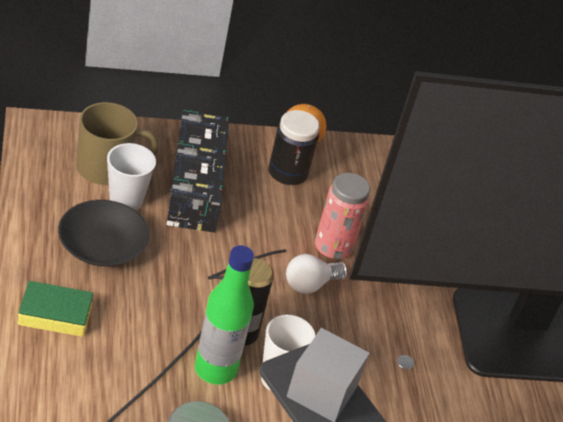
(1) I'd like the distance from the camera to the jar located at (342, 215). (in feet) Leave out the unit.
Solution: 6.0
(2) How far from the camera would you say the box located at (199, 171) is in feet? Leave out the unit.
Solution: 6.2
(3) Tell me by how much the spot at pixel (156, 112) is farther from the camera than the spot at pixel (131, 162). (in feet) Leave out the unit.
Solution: 4.7
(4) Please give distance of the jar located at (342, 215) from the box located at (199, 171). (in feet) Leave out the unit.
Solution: 0.8
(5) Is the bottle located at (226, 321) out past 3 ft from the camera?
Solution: Yes
